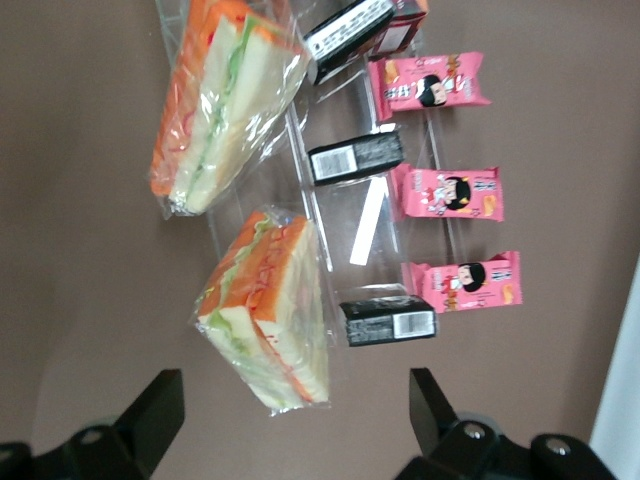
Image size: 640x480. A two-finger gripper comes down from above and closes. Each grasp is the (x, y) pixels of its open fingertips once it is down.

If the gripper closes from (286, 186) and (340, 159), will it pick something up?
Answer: No

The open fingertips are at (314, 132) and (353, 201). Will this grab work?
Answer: Yes

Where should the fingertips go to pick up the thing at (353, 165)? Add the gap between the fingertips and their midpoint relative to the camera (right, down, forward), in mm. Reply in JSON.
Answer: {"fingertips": [[322, 132], [359, 195]], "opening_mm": 61, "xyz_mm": [14, -64, 326]}

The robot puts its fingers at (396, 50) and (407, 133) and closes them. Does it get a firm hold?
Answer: Yes

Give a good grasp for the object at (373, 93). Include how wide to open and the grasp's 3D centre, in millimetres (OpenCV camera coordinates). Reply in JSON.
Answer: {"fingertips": [[413, 52], [421, 128]], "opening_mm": 79, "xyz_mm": [98, -157, 403]}

